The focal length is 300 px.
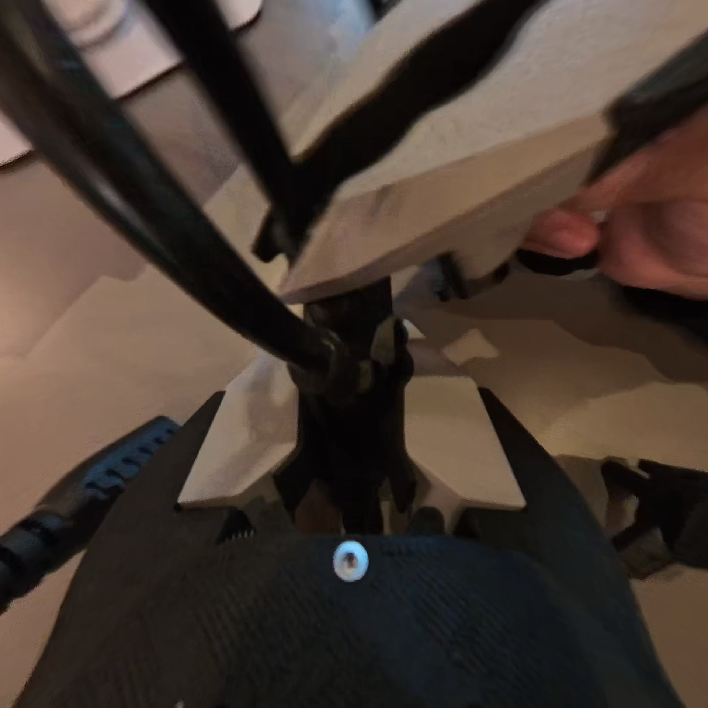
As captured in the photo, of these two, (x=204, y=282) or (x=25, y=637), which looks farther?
(x=25, y=637)

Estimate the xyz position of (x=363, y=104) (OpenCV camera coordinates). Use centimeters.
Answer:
(0.2, -5.6, 6.7)

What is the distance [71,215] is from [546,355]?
0.27m

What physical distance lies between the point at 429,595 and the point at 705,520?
116mm

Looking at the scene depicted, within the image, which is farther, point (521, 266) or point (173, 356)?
point (521, 266)

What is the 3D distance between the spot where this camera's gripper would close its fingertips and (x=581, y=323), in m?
0.13

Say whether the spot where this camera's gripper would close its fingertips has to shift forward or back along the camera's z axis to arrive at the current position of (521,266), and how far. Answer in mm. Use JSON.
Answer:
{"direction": "forward", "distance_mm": 19}

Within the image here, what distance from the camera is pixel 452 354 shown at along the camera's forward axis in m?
0.16

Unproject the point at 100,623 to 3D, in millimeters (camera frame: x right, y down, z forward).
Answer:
(-39, 42, 46)

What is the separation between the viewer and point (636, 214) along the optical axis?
104 millimetres

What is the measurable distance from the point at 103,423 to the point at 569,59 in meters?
0.20

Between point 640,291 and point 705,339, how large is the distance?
0.137 feet

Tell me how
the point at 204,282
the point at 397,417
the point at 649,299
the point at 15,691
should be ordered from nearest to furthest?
1. the point at 204,282
2. the point at 397,417
3. the point at 15,691
4. the point at 649,299

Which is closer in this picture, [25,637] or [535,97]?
[535,97]

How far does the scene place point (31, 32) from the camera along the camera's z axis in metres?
0.03

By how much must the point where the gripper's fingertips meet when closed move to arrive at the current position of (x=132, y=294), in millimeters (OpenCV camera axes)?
(-117, -17, 4)

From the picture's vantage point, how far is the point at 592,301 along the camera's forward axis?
16.8 cm

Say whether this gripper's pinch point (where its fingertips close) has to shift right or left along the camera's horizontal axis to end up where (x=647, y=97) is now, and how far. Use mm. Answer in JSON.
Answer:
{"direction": "right", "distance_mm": 42}

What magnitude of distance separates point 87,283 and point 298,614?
0.622ft

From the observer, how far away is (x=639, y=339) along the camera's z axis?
6.46 inches

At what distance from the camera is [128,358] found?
0.487 ft

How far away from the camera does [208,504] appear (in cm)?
6.2

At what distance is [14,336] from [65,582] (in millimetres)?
118

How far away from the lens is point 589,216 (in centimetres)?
10.1

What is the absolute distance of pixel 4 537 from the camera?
74 millimetres

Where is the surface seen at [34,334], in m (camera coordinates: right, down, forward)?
(-0.160, -0.010, 0.149)

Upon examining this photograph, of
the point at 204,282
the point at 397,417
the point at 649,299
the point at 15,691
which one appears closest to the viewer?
the point at 204,282
